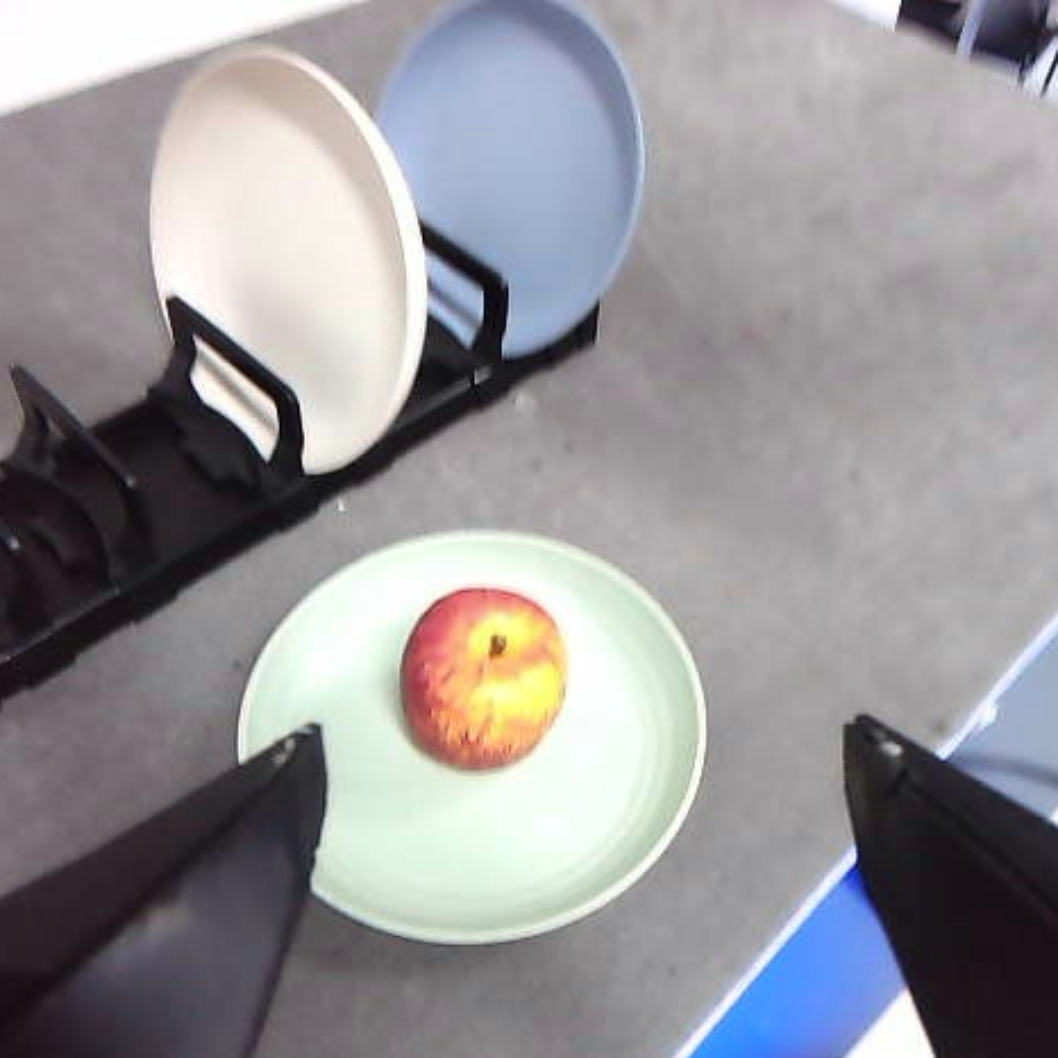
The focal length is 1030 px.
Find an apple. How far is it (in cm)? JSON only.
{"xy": [482, 670], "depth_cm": 41.6}
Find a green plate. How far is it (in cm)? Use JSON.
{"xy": [437, 852], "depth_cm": 43.0}
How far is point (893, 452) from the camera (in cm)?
59.9
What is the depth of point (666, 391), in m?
0.619
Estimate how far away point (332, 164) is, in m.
0.489
